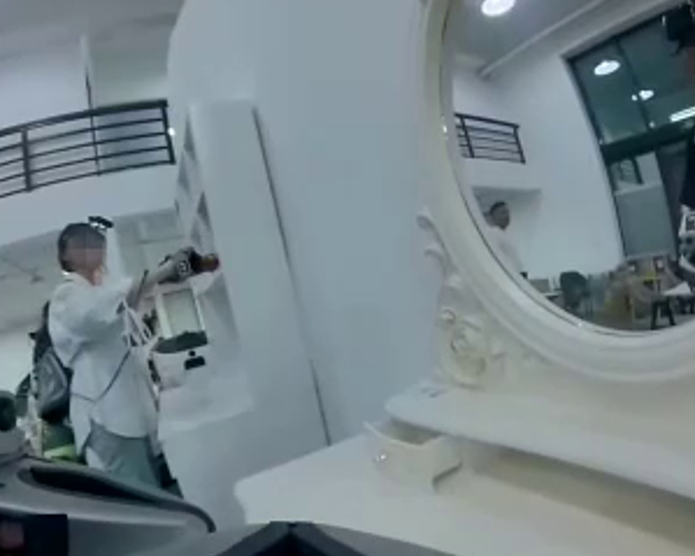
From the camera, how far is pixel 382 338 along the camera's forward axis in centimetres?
85.3

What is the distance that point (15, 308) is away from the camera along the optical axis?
10.064 feet

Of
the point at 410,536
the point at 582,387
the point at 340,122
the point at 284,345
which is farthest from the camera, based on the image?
the point at 284,345

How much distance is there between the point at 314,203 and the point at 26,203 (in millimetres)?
3360

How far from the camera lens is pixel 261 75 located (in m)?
1.219

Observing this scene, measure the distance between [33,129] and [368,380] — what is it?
4108 mm

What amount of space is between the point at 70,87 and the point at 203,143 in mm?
3353

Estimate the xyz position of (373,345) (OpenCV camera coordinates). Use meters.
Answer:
(0.067, 0.171, 0.892)

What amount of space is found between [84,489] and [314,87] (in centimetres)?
101.8

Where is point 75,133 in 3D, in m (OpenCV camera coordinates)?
(-2.665, -1.595, 2.950)

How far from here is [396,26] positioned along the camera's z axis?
625 mm

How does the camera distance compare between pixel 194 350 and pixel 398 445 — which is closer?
pixel 398 445

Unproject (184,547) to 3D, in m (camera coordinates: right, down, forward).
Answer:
(-0.043, 0.072, 0.071)

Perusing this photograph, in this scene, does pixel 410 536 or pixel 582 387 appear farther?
pixel 582 387

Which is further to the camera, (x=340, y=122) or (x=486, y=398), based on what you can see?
(x=340, y=122)

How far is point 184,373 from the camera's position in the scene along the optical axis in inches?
90.02

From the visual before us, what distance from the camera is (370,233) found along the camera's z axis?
2.726 ft

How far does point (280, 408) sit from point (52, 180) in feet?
11.208

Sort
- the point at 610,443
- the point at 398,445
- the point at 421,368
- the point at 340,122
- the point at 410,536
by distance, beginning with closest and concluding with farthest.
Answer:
the point at 610,443, the point at 410,536, the point at 398,445, the point at 421,368, the point at 340,122

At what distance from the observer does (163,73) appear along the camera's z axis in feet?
11.488

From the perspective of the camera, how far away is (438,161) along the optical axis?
594 mm

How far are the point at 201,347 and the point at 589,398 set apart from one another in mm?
2451

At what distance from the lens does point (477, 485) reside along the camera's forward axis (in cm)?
44.3
